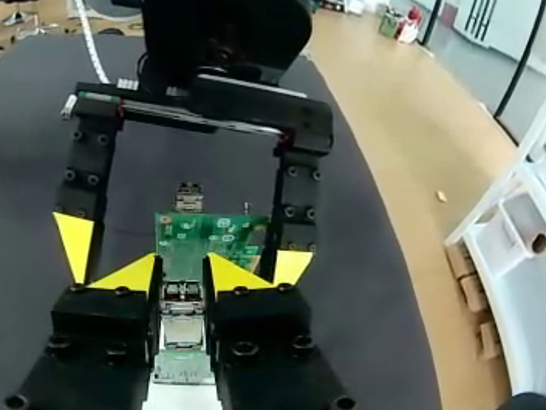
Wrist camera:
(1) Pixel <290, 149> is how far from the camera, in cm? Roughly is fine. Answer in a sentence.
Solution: Pixel <290, 149> lies at roughly 17cm from the camera.
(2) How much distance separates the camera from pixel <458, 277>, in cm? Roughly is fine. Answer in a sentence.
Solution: Looking through the camera, pixel <458, 277> is about 136cm away.
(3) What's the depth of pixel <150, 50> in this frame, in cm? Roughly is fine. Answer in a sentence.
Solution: The depth of pixel <150, 50> is 13cm.
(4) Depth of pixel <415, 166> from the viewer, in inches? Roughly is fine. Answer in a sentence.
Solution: Looking through the camera, pixel <415, 166> is about 73in away.
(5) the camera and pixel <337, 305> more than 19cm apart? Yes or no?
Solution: Yes.
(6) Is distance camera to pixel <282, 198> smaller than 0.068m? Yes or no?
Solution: No.
